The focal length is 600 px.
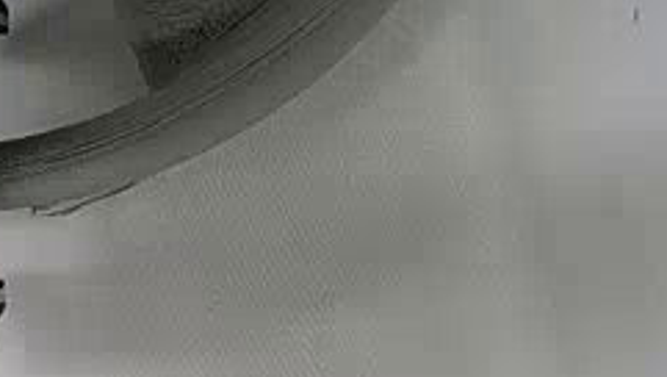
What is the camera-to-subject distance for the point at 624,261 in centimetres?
18.0

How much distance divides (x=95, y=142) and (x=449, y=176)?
0.099 m

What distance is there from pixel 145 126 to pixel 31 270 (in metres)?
0.074

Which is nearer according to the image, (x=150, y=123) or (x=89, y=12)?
(x=150, y=123)

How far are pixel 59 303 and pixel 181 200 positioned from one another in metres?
0.047

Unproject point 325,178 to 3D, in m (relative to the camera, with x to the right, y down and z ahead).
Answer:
(-0.003, -0.003, 0.175)

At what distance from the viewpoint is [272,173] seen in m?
0.174

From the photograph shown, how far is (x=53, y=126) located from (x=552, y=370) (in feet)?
0.520

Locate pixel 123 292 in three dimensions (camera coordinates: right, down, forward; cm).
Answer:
(-6.2, 3.1, 17.1)

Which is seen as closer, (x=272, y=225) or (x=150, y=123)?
(x=150, y=123)

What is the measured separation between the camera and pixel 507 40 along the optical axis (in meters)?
0.178

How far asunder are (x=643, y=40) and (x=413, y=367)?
4.51 inches

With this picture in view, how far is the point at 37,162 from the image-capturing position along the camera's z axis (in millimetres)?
124

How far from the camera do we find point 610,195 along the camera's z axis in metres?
0.180

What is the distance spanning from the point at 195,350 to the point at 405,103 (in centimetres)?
9.4

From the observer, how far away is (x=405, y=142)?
17.6 centimetres

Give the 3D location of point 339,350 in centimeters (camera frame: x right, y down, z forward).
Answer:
(0.1, 4.6, 17.5)

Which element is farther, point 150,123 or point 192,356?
point 192,356

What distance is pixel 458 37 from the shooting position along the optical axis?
0.582ft

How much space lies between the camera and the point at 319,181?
0.573ft

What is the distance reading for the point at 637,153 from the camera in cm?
18.0
